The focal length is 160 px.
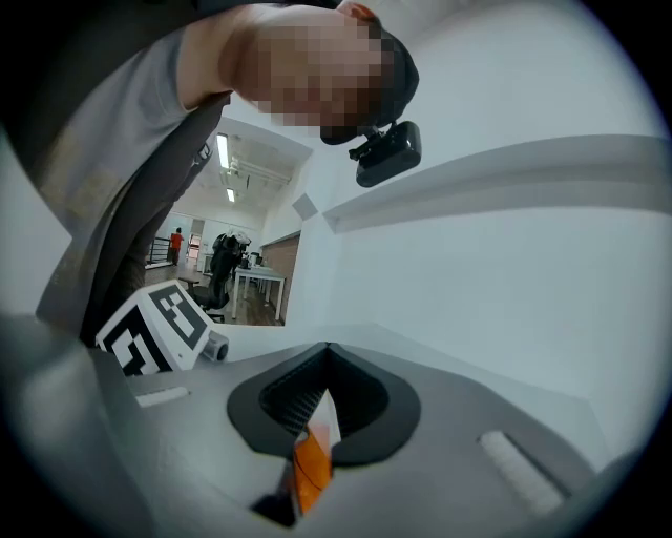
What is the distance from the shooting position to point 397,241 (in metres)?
0.841

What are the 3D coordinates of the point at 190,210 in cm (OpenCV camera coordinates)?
(-500.5, -193.4, 422.1)

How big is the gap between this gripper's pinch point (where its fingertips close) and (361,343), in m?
0.568

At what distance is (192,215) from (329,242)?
5.828m

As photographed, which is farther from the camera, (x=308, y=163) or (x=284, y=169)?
(x=284, y=169)

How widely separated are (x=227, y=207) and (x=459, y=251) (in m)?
6.364

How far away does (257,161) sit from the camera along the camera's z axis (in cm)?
305.5

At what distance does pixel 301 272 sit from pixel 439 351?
1210mm

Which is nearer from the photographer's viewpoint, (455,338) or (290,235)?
(455,338)

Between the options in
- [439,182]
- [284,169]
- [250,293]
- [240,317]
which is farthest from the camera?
[250,293]

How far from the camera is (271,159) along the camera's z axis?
116.88 inches

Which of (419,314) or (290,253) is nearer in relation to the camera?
(419,314)

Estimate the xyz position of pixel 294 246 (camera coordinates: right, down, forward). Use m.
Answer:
(-0.651, -0.324, 2.537)

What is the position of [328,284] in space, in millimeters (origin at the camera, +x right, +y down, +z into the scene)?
(-55, 164, 1417)

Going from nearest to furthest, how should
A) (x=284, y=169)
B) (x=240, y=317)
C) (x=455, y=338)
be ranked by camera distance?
1. (x=455, y=338)
2. (x=240, y=317)
3. (x=284, y=169)

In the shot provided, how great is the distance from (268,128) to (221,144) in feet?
6.359

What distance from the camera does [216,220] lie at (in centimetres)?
465.2

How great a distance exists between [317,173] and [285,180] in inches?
93.62

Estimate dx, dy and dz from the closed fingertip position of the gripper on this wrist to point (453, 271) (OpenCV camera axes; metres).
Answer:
(0.502, -0.030, 0.462)

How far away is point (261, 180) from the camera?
3.860m

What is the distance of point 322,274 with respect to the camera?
139.6cm

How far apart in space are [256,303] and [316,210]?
9.039 feet

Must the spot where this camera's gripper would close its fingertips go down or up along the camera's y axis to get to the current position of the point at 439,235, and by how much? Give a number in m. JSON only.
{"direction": "up", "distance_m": 0.191}

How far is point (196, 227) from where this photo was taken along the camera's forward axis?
438.7cm

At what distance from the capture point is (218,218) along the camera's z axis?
4682 mm

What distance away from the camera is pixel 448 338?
0.531 m

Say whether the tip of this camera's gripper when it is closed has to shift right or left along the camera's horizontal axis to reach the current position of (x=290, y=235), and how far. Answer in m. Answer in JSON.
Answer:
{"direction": "left", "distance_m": 0.703}
